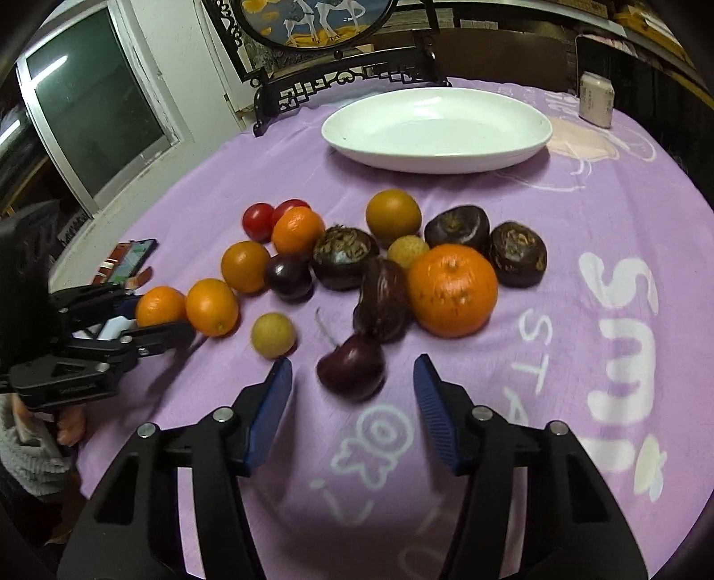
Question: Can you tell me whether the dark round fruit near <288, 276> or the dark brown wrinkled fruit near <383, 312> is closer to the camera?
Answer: dark brown wrinkled fruit

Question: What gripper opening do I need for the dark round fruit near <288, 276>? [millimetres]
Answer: 29

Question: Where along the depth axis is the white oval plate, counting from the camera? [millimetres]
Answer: 275

